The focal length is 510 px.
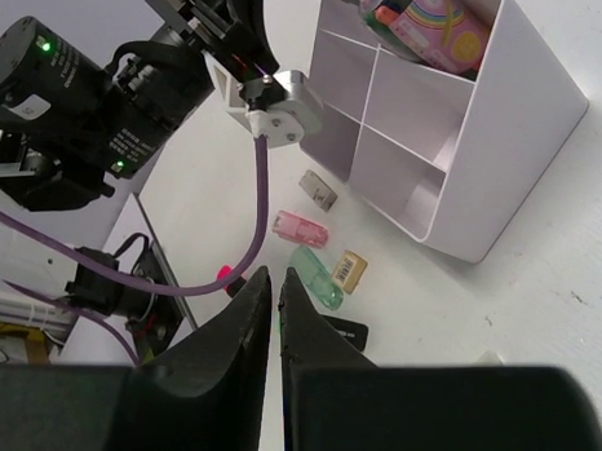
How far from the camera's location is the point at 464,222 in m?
0.339

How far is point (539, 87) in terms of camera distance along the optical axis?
0.309 meters

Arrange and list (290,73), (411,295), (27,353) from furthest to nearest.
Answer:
1. (27,353)
2. (411,295)
3. (290,73)

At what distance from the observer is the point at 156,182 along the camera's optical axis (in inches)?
35.86

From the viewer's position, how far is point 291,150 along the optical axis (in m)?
0.610

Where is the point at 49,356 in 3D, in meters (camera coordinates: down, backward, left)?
(0.281, -1.083, 0.541)

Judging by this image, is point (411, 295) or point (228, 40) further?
point (411, 295)

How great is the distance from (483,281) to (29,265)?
1.680 ft

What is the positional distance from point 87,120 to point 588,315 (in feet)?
1.118

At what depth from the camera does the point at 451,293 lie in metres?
0.385

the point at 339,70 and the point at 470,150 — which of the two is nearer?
the point at 470,150

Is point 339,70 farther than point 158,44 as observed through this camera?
Yes

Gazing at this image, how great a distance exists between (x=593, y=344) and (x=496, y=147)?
0.432ft

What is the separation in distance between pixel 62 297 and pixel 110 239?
1.204 ft

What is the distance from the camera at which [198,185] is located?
0.775 metres

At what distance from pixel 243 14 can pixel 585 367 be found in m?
0.305

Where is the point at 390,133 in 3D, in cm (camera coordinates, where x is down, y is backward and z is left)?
(-6.9, -37.9, -6.7)

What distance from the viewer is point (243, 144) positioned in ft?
2.318

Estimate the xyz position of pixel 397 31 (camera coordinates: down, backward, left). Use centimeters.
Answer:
(-11.7, -30.5, -5.8)

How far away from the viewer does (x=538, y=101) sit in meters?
0.315

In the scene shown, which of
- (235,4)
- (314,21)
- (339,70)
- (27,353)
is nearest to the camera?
(235,4)

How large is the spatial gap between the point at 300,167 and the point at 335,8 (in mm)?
200

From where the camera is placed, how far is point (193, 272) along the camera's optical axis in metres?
0.703
